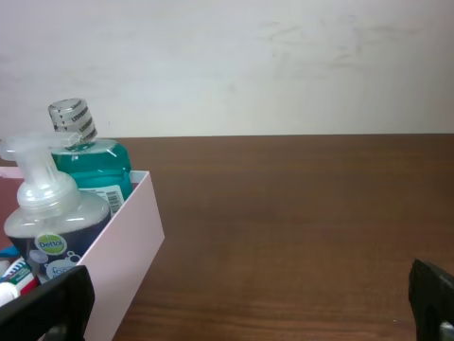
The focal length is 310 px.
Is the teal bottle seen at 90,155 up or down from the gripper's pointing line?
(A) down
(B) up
A
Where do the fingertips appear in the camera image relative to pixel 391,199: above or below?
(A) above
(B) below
B
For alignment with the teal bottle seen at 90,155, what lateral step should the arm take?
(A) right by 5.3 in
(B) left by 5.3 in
B
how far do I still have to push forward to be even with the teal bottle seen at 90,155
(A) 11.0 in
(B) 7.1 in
B
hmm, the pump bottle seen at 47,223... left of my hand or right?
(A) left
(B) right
A
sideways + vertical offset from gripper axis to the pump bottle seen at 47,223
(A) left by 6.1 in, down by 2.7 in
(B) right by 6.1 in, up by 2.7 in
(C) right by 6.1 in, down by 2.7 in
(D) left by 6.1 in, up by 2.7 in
A
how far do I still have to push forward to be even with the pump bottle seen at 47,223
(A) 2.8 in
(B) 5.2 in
B
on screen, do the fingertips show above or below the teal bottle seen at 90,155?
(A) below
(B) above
A
